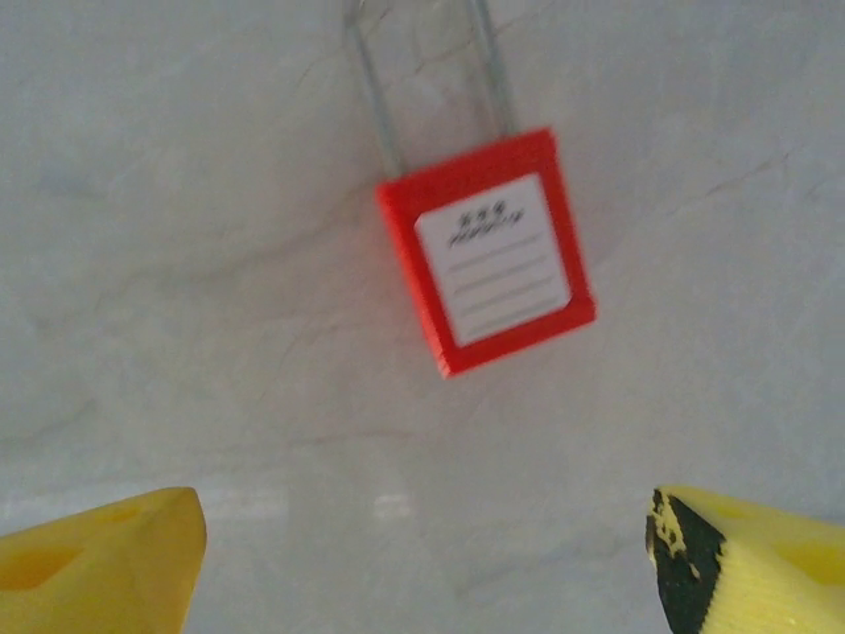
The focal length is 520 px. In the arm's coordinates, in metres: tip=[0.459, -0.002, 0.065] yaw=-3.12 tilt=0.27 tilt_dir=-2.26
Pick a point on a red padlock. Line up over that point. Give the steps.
Red padlock: at (479, 221)
Going straight down, the gripper lands at: (391, 403)
Error right in the picture ≈ 0.017 m
Error up in the picture ≈ 0.050 m
Picture right, in the arm's axes = (cos(yaw), sin(yaw)) = (cos(-3.12), sin(-3.12)) = (-1.000, -0.022)
Picture up, in the arm's axes = (-sin(yaw), cos(yaw)) = (0.022, -1.000)
Move = error right * picture right + error up * picture up = 0.017 * (-1.000, -0.022) + 0.050 * (0.022, -1.000) = (-0.016, -0.050) m
Target = tip + move = (0.459, -0.002) + (-0.016, -0.050) = (0.443, -0.052) m
Length of the move = sqrt((-0.016)^2 + (-0.050)^2) = 0.052 m
Already lined up (within 0.02 m)? 0.052 >= 0.02, so no
